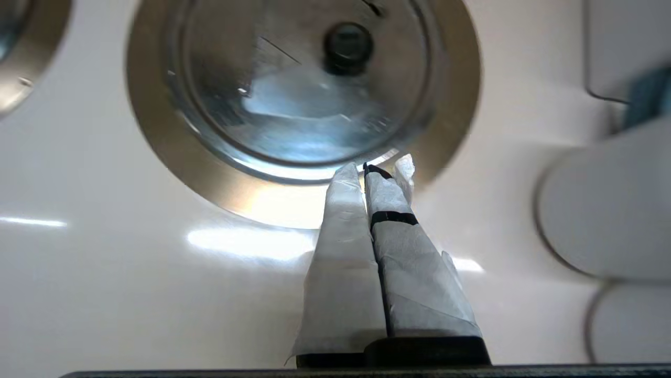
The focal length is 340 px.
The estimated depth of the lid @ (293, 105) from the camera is 11.2 in.
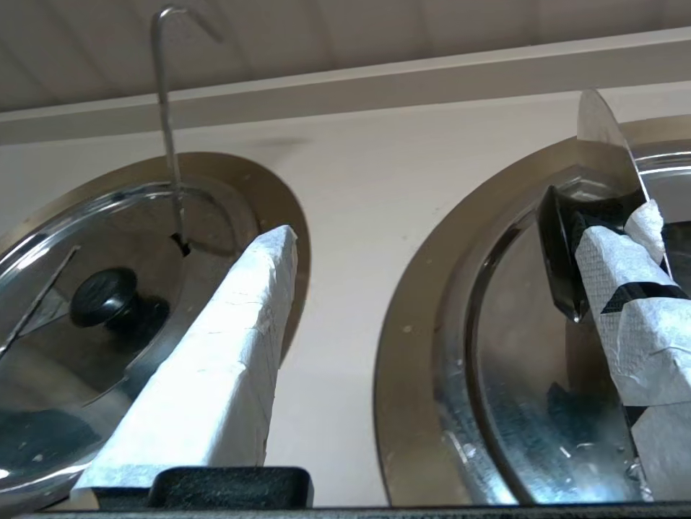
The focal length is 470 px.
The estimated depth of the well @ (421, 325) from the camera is 8.6 in.
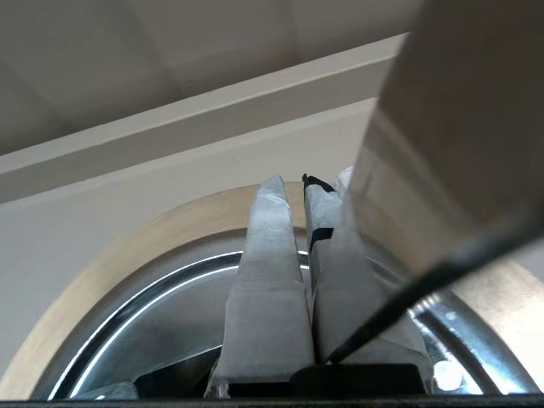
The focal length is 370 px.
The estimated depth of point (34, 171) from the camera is 9.0 in.
